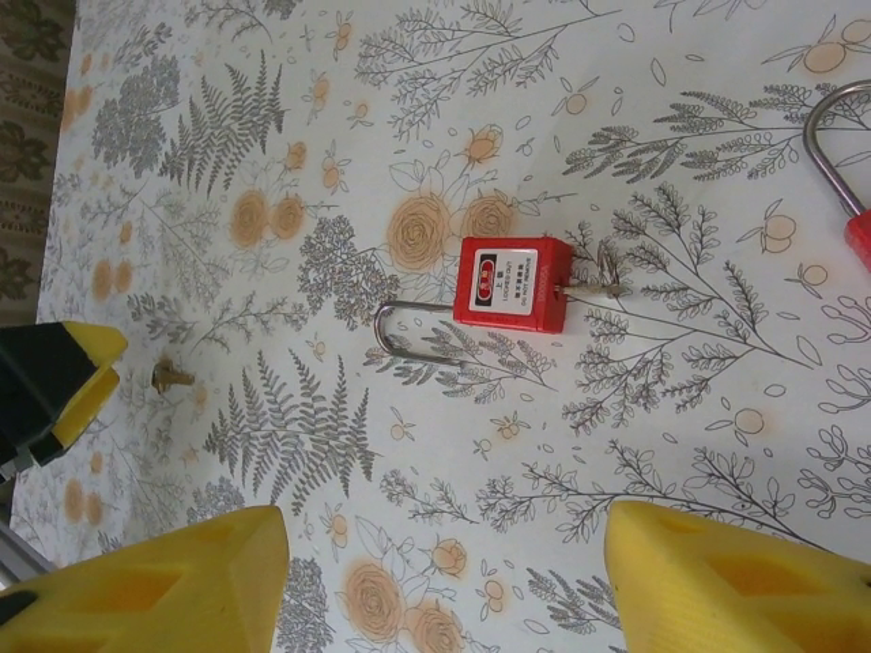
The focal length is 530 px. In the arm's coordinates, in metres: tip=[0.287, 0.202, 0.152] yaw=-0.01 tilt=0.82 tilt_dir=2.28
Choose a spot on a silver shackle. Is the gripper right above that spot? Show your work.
Silver shackle: at (821, 159)
Spot straight below the gripper: (648, 458)
Gap right in the image: about 0.065 m
Gap up in the image: about 0.103 m
Image right, in the arm's axes = (cos(yaw), sin(yaw)) = (cos(-0.01), sin(-0.01)) = (1.000, -0.010)
Image up, in the arm's axes = (-sin(yaw), cos(yaw)) = (0.010, 1.000)
Move = gap right * image right + gap up * image up = 0.065 * (1.000, -0.010) + 0.103 * (0.010, 1.000) = (0.066, 0.102) m
New position = tip + move = (0.287, 0.202) + (0.066, 0.102) = (0.353, 0.304) m
Length of the move = sqrt(0.066^2 + 0.102^2) = 0.121 m
Lined up (within 0.02 m)? 0.121 >= 0.02, so no
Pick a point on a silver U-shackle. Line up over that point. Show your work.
Silver U-shackle: at (380, 327)
Spot straight below the gripper: (648, 458)
Gap right in the image: about -0.135 m
Gap up in the image: about 0.065 m
Image right, in the arm's axes = (cos(yaw), sin(yaw)) = (cos(-0.01), sin(-0.01)) = (1.000, -0.010)
Image up, in the arm's axes = (-sin(yaw), cos(yaw)) = (0.010, 1.000)
Move = gap right * image right + gap up * image up = -0.135 * (1.000, -0.010) + 0.065 * (0.010, 1.000) = (-0.134, 0.066) m
New position = tip + move = (0.287, 0.202) + (-0.134, 0.066) = (0.153, 0.268) m
Length of the move = sqrt((-0.134)^2 + 0.066^2) = 0.149 m
Lined up to begin with (within 0.02 m)? 0.149 >= 0.02, so no
